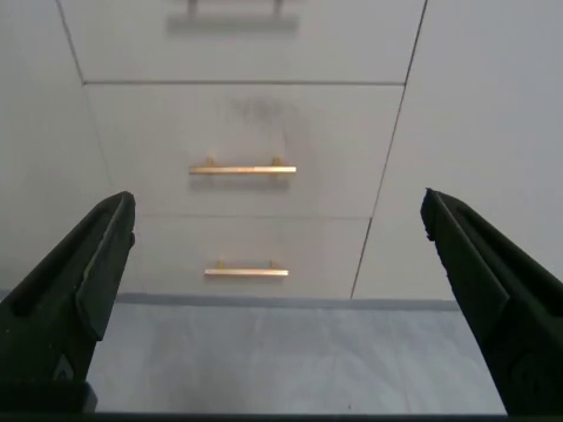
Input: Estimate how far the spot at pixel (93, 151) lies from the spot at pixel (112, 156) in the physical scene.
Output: Around 3 centimeters.
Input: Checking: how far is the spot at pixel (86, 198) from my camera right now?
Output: Approximately 60 centimeters.
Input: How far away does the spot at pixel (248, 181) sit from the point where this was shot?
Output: Estimated at 58 centimeters.
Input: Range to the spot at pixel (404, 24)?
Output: Depth: 44 centimeters.
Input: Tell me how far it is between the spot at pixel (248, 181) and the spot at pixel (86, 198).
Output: roughly 27 centimeters
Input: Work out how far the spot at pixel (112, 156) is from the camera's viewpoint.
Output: The spot at pixel (112, 156) sits about 54 centimeters away.
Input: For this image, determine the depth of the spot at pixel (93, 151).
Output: Close to 54 centimeters.
